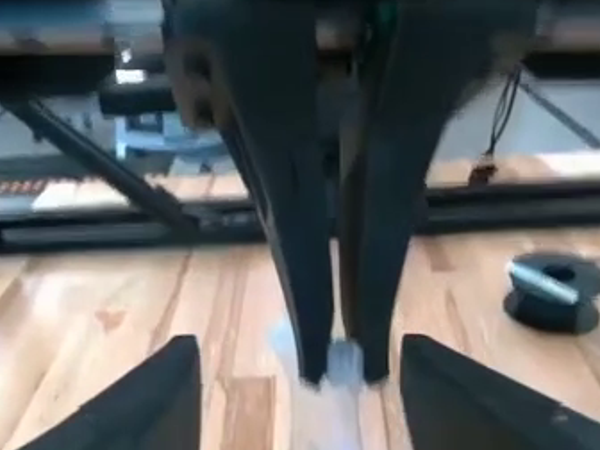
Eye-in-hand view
In terms of distance to the camera, between pixel column 206, row 240 and pixel column 63, row 336 the larger belongs to pixel column 206, row 240.
Of pixel column 120, row 347 and pixel column 206, row 206, nearest the camera position is pixel column 120, row 347.
The estimated depth of pixel column 309, row 333 from the camera is 4.8 inches.
Pixel column 516, row 288 is at a depth of 18.2 inches.
The image puts pixel column 209, row 361 at a depth of 16.8 inches.
